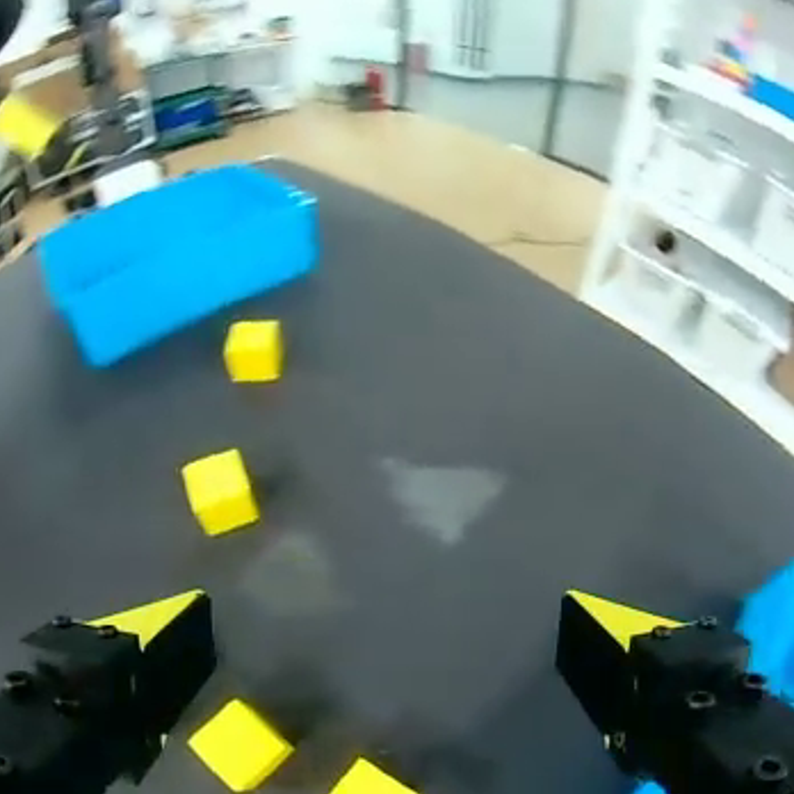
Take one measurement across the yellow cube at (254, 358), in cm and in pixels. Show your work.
Physical size ≈ 4.3 cm
Opposite edges: (254, 320), (254, 382)
Size in pixels = 382 - 320 = 62 px
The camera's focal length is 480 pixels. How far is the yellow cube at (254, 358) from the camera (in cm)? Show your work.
Depth = focal length × physical size / size in pixels = 480 × 4.3 / 62 = 33.3 cm
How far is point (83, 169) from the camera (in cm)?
231.4
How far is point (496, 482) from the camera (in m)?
0.285
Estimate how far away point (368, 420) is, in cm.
31.1
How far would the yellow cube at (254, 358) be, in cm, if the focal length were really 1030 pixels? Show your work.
Depth = focal length × physical size / size in pixels = 1030 × 4.3 / 62 = 71.4 cm
